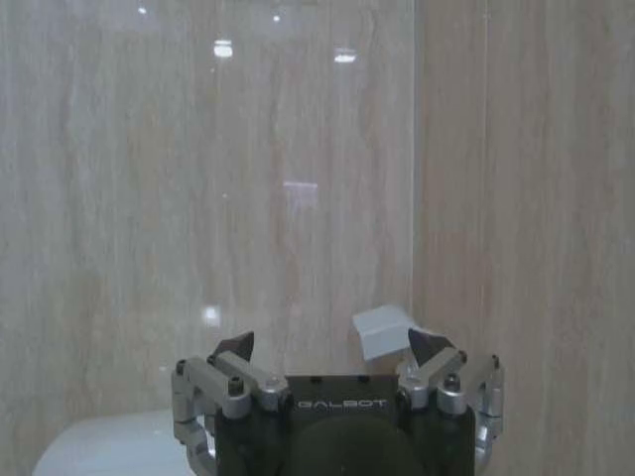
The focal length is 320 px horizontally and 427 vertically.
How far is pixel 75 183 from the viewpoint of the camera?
622mm

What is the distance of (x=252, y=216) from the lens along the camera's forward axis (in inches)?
26.02

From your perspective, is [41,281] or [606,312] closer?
[606,312]

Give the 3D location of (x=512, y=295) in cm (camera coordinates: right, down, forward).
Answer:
(23.9, 4.7, 41.0)

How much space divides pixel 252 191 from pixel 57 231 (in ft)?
1.250

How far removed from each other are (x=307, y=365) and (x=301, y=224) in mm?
222

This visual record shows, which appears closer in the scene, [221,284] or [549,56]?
[549,56]

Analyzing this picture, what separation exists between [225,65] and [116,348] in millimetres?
478

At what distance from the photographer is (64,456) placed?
1.649 ft

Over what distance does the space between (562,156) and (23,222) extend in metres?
0.874

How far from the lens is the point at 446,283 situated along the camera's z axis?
56.8 cm

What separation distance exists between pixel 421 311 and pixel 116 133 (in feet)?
2.186

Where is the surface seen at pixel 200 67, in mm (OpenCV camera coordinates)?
(-249, -269, 646)

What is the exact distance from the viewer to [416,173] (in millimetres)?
686

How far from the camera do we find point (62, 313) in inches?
24.57

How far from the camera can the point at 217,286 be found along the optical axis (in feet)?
2.152

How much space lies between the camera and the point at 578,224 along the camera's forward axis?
32.0cm

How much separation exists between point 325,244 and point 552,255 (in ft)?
1.347

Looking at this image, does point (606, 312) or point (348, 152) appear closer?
point (606, 312)

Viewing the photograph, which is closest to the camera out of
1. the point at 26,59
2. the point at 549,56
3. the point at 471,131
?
the point at 549,56

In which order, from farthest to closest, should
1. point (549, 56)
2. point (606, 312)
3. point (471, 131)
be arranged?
point (471, 131) → point (549, 56) → point (606, 312)

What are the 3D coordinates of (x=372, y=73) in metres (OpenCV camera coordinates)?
(0.104, -0.277, 0.690)

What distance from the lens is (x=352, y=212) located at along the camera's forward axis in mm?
688
